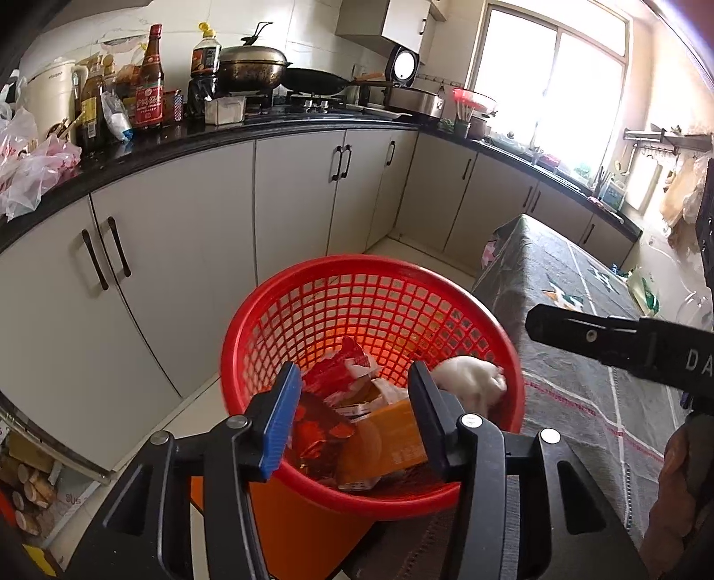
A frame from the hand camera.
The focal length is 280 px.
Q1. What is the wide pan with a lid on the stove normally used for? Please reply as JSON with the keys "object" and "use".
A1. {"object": "lidded pan", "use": "cooking food"}

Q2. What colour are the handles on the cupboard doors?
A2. Black

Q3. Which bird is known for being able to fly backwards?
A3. The hummingbird

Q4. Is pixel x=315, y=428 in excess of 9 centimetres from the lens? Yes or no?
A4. yes

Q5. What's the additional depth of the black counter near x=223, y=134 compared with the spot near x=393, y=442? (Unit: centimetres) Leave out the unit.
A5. 27.5

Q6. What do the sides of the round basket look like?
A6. An open grid of small holes

